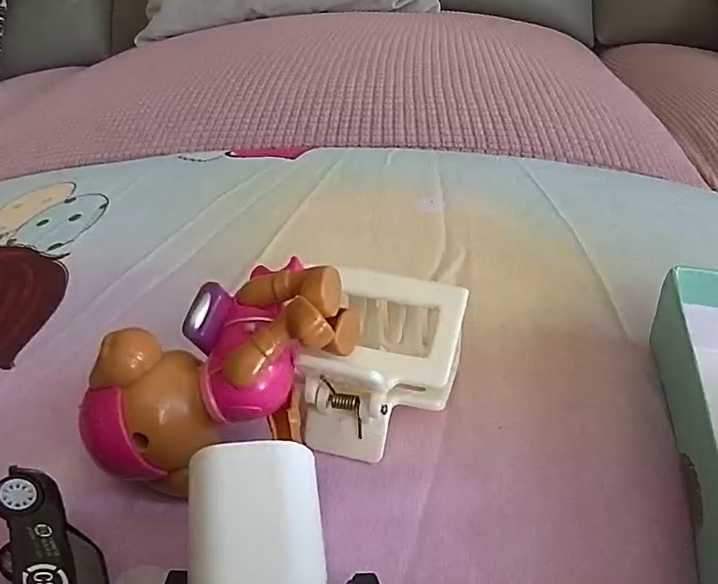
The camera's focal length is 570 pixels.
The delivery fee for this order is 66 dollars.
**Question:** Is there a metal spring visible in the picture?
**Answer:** Yes, a metal spring is visible.

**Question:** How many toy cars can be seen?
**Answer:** Just one.

**Question:** does the teal-rimmed tray seen at [685, 435] exceed 6 centimetres in distance from the camera
**Answer:** yes

**Question:** Measure the white spring clip seen at [394, 359] to the point seen at [255, 553], straight line. (Unit: cm) Leave out the unit.
**Answer:** 6.8

**Question:** Camera-to-point at [442, 540] range (cm)? Leave out the unit.
**Answer:** 12.8

**Question:** closer to camera: the point seen at [255, 553] or the white spring clip seen at [394, 359]?
**Answer:** point seen at [255, 553]

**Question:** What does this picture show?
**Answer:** A few small objects, including a toy figure, a clip and a toy car, lie on a pastel printed cloth with pink textured fabric behind it.

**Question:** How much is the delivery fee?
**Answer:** The delivery fee is 66 dollars.

